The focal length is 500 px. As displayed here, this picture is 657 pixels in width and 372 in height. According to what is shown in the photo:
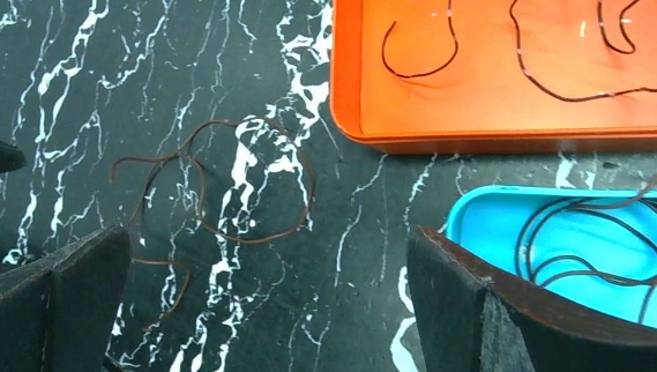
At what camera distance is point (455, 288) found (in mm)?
109

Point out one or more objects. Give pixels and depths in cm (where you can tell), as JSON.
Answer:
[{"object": "teal tray", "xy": [470, 213]}, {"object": "orange tray", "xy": [343, 34], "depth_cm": 27.7}]

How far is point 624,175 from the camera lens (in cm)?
26.6

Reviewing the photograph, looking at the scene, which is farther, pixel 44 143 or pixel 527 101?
pixel 44 143

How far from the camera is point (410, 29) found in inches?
12.04

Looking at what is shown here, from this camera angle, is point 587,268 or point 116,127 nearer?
point 587,268

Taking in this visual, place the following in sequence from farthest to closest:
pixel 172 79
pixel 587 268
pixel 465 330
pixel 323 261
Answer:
1. pixel 172 79
2. pixel 323 261
3. pixel 587 268
4. pixel 465 330

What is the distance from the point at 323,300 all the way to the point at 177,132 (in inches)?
6.51

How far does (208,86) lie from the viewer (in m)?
0.360

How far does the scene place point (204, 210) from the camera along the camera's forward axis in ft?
1.169

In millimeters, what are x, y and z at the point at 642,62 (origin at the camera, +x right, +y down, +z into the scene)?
(158, -62, 262)

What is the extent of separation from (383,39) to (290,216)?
12.7 centimetres

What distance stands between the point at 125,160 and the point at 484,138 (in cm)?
27.5

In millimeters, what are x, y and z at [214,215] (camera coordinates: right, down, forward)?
(-82, 21, 353)

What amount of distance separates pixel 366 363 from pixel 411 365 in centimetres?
2.7

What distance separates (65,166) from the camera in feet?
1.341

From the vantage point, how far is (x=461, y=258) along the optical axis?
0.115 meters

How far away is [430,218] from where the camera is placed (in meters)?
0.300
